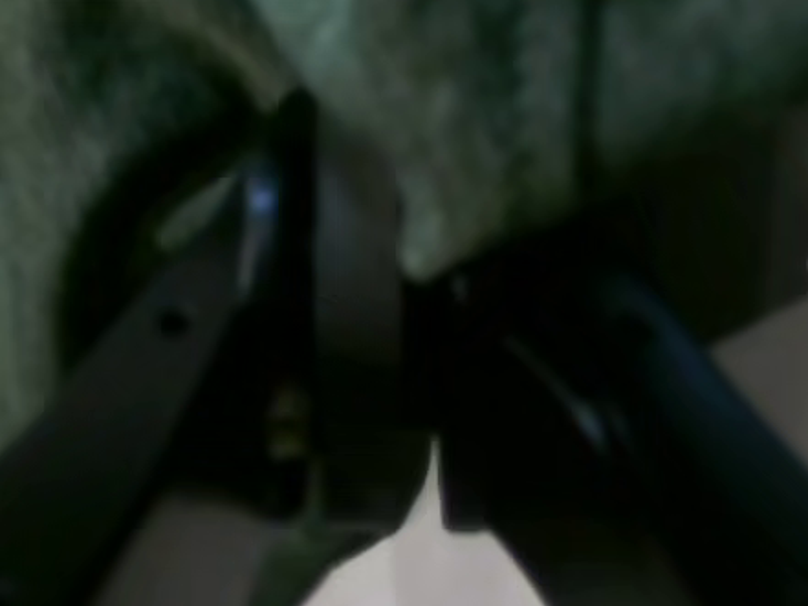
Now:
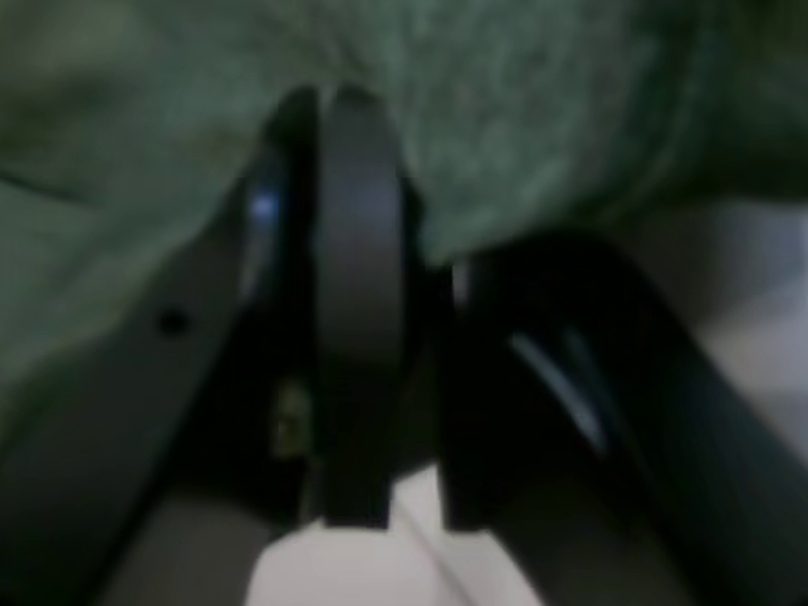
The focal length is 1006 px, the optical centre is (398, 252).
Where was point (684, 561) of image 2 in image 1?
on the gripper
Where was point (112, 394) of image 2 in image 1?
on the gripper
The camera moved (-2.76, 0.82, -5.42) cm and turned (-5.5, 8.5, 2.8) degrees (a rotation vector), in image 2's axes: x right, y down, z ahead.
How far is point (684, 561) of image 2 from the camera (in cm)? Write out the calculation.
In image 1: it moves with the camera, so can't triangulate
Estimated depth: about 6.1 cm
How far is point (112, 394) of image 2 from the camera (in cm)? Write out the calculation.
In image 1: it moves with the camera, so can't triangulate
Estimated depth: about 7.5 cm
